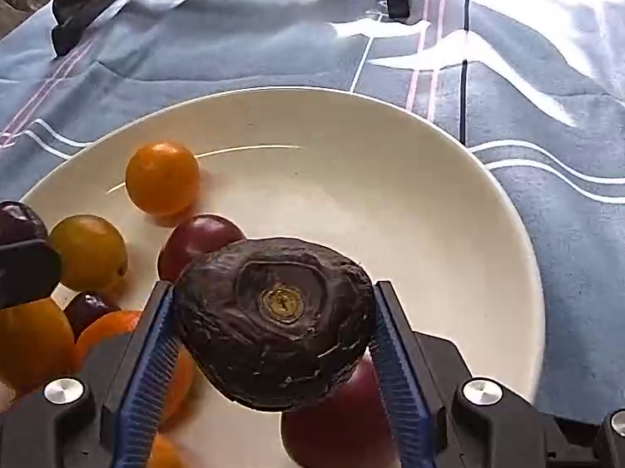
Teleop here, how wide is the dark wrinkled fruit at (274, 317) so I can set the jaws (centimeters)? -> 4.3cm
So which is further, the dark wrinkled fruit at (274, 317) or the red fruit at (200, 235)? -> the red fruit
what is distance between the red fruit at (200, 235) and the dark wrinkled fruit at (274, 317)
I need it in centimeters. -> 9.7cm
